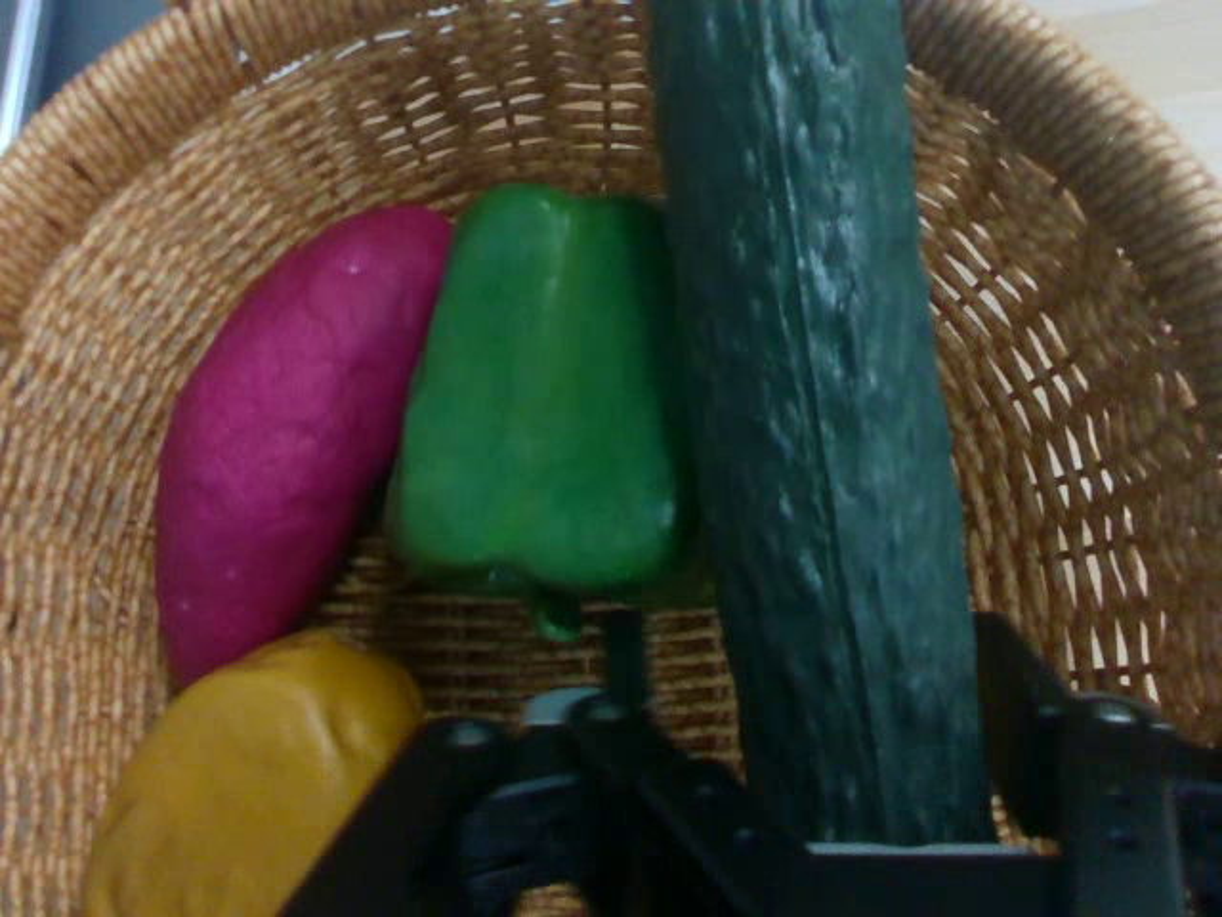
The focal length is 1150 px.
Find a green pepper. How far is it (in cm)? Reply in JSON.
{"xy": [545, 404], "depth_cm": 20.9}
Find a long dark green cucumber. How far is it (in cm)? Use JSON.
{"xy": [823, 383], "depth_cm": 16.7}
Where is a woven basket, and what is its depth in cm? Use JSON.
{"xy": [1068, 383], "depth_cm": 22.0}
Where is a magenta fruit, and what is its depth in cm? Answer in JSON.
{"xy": [287, 440], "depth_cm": 23.9}
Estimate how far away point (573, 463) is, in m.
0.20
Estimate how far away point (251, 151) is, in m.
0.25
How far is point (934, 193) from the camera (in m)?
0.23
